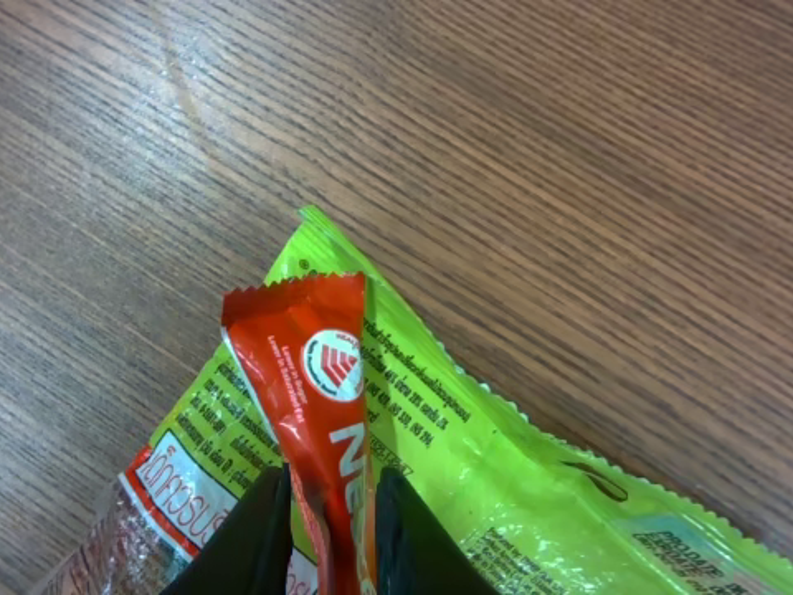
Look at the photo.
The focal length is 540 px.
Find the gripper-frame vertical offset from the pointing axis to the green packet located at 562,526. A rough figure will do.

Down by 23 mm

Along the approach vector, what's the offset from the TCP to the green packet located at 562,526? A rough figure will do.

~14 mm

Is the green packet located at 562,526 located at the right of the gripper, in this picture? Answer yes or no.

Yes

